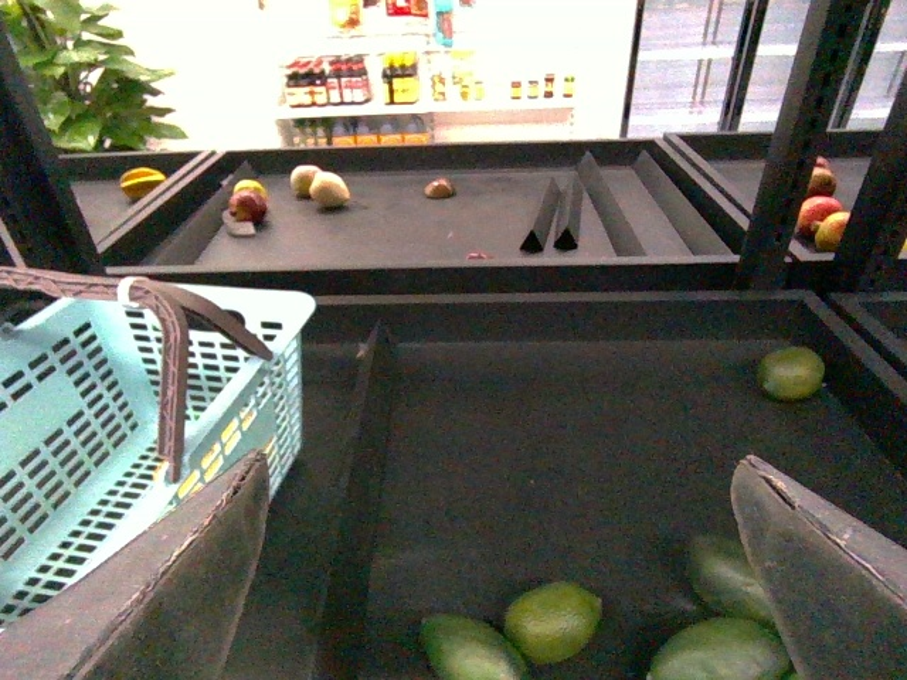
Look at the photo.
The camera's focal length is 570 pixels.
How wide should I open the fingers to get around the lemon at pixel 553,619? Answer in cm. No need to be exact. Just the number.
7
The basket at pixel 131,403 or the lemon at pixel 553,619, farther from camera?
basket
